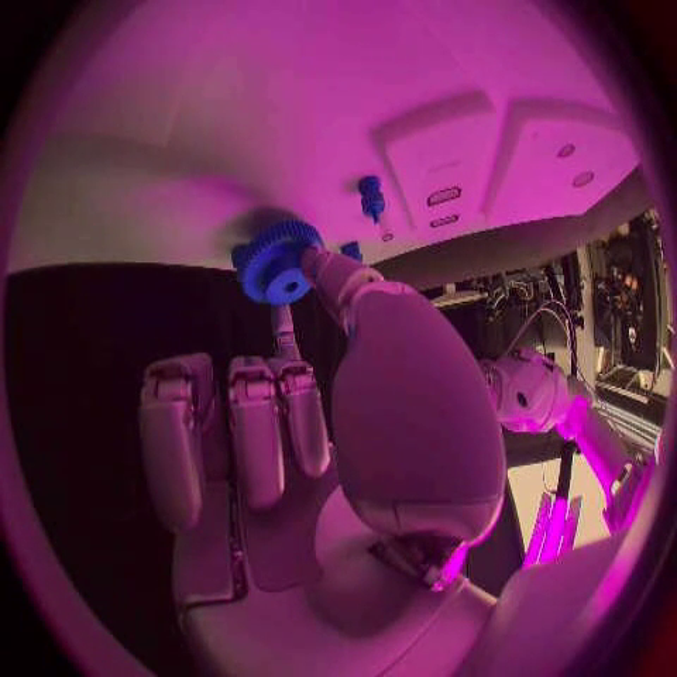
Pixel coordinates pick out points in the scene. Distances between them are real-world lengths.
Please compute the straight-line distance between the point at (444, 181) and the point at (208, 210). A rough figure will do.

13 centimetres.

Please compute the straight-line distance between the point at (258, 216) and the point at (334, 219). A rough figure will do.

5 centimetres.

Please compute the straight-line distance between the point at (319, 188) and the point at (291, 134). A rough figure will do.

4 centimetres.

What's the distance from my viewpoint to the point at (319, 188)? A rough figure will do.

9 centimetres.

